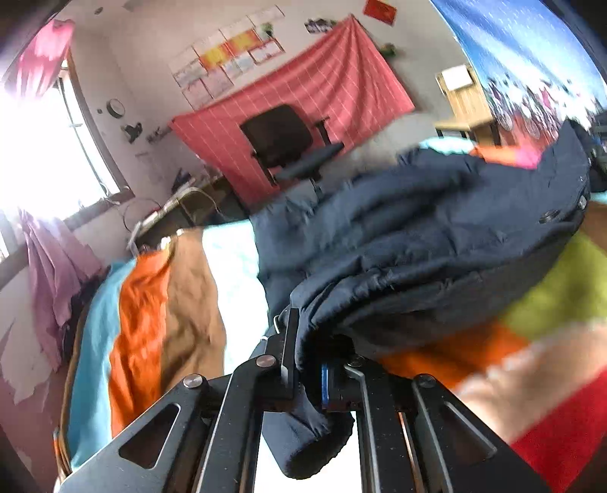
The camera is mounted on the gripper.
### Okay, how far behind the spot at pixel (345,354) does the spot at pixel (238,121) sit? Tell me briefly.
The spot at pixel (238,121) is farther by 1.50 meters.

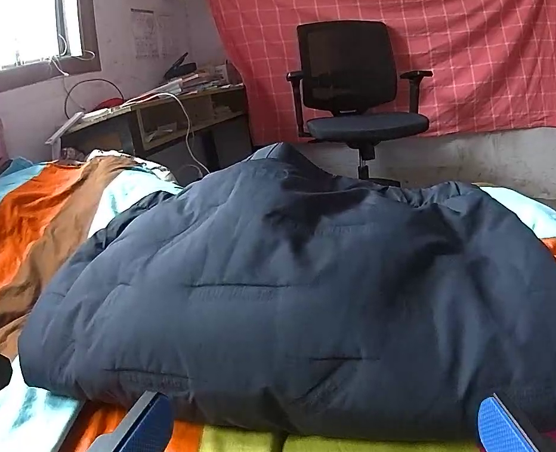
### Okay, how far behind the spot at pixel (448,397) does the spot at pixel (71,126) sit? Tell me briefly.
The spot at pixel (71,126) is farther by 0.90 meters.

